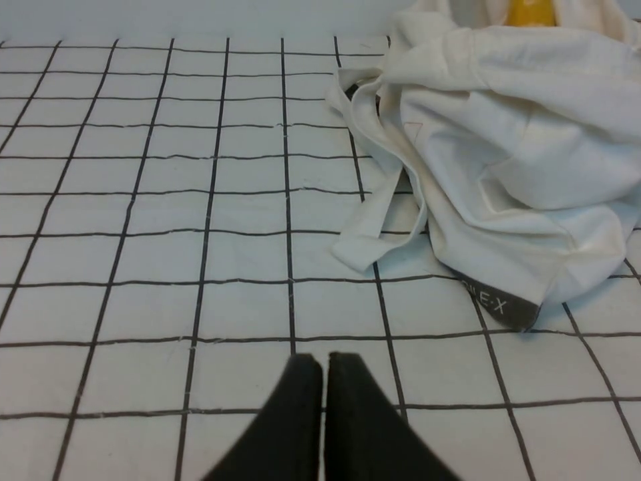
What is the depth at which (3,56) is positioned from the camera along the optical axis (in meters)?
0.479

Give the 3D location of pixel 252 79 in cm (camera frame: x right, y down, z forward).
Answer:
(-5.3, -12.4, 46.8)

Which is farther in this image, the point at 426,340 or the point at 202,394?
the point at 426,340

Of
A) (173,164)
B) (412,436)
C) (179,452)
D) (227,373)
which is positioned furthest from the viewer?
(173,164)

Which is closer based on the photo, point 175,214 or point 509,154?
point 509,154

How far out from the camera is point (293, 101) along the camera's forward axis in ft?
1.467

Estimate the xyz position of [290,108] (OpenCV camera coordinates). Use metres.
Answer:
(-0.022, -0.096, 0.441)

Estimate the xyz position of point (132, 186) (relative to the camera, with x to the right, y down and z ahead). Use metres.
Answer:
(-0.115, -0.033, 0.367)

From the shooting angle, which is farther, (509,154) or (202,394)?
(509,154)

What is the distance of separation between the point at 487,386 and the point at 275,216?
0.501ft

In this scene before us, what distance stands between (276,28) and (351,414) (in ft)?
1.559

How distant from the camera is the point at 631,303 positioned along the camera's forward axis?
0.312m

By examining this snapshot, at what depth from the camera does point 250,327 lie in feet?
0.954

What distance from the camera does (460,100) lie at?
302 millimetres

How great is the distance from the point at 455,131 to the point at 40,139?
0.268 meters

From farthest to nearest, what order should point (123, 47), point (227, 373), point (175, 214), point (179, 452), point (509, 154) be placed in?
point (123, 47)
point (175, 214)
point (509, 154)
point (227, 373)
point (179, 452)

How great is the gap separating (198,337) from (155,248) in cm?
6.7

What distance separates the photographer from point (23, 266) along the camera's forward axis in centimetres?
31.4

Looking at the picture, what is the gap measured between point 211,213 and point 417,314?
13.4cm

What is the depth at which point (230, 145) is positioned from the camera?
1.321 ft

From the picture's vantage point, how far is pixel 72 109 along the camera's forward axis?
428 millimetres

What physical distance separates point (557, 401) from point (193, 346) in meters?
0.166

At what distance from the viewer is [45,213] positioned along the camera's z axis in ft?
1.133
